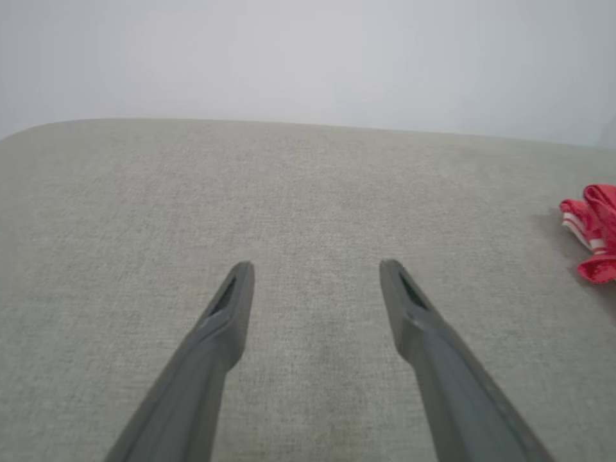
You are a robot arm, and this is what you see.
depth to pixel x=38, y=408 (centimetres)	14.8
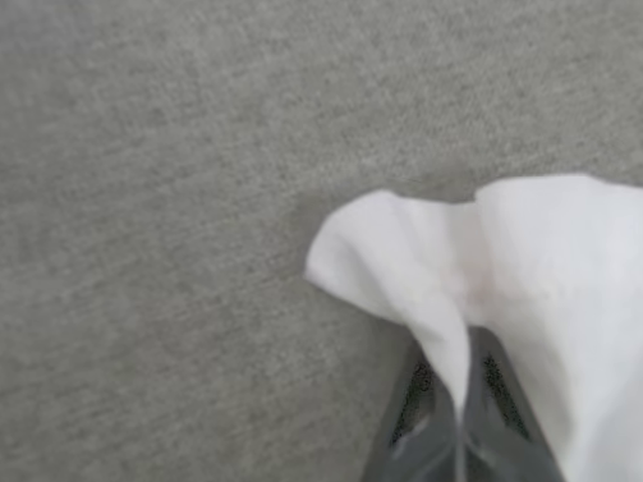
depth to pixel x=191, y=238 (centimetres)	12.0
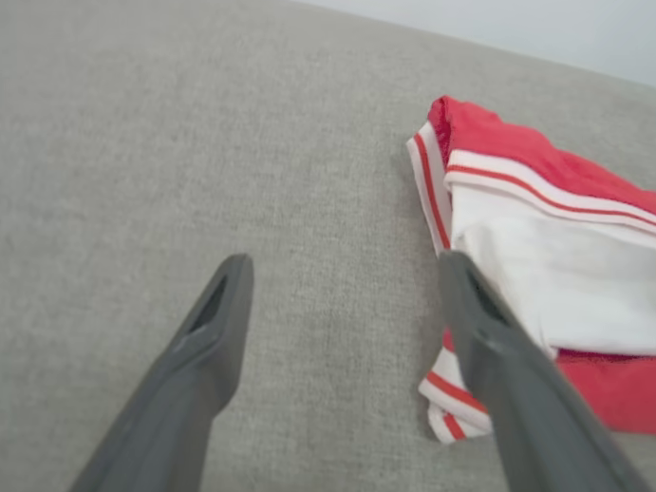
depth to pixel x=431, y=1 (centimetres)	52.8
